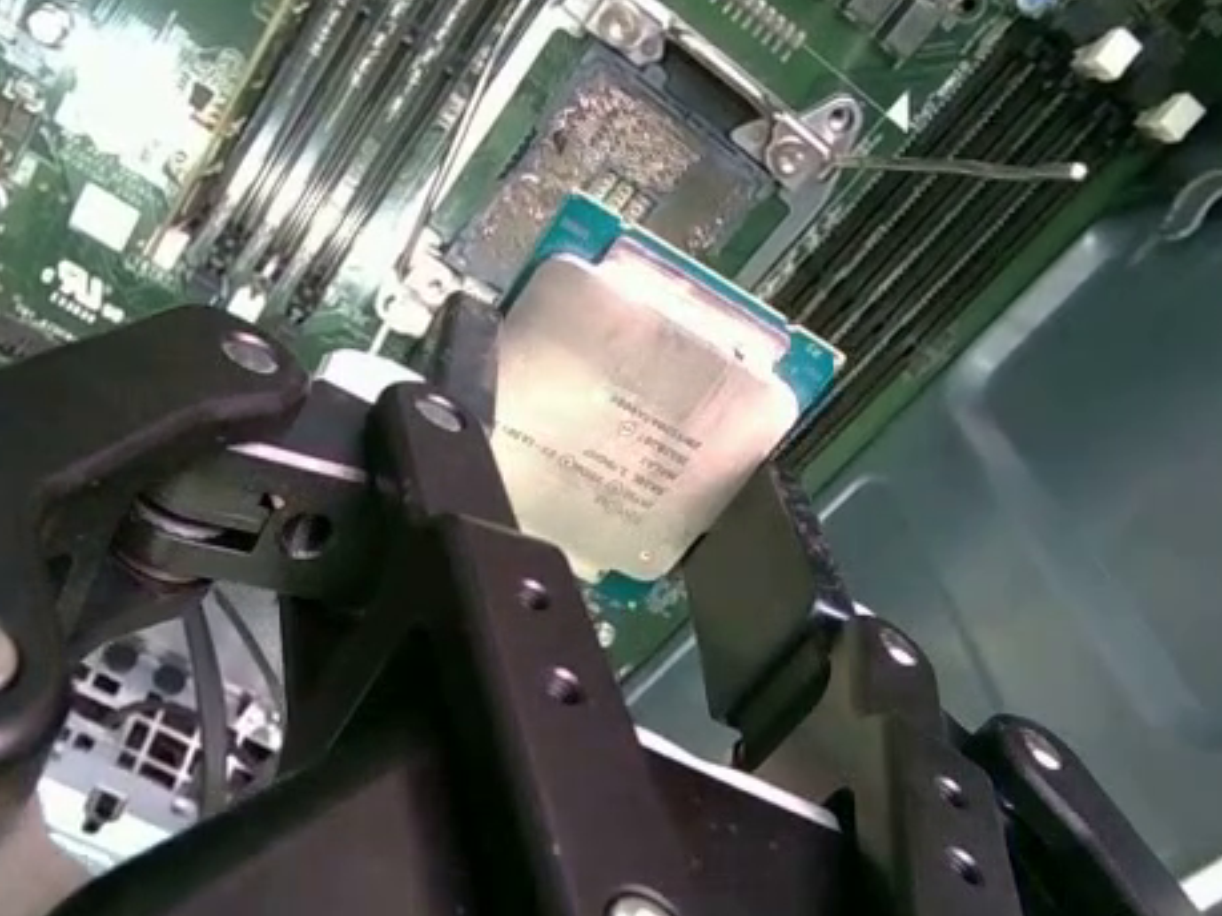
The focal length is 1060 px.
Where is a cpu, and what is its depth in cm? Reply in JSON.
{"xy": [648, 424], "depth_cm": 15.2}
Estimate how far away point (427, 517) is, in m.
0.10
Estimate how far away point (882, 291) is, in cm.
25.0
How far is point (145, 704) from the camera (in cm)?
29.1
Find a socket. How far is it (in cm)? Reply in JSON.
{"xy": [616, 155], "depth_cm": 23.3}
